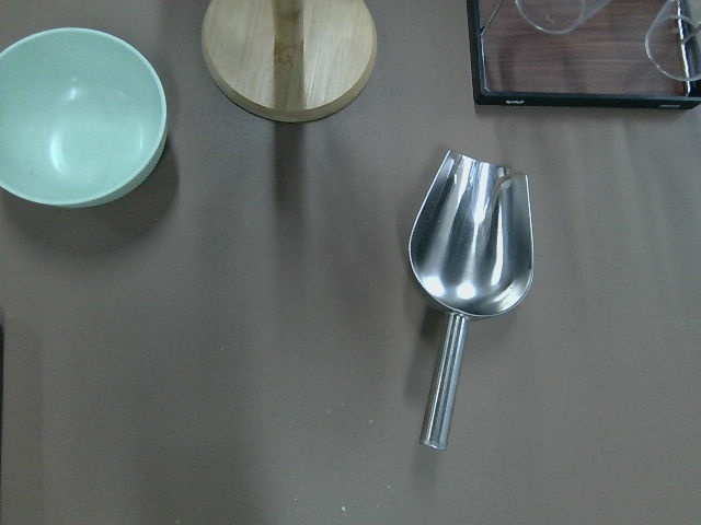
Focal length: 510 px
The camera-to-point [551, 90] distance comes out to 0.45 metres.
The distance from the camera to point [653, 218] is 0.44 metres.
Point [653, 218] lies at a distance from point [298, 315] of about 0.32 metres.
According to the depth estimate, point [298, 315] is 0.40 metres from the camera.
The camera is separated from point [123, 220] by 0.40 metres.
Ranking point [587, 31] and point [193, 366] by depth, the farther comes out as point [587, 31].
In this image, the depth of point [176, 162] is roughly 0.41 metres.
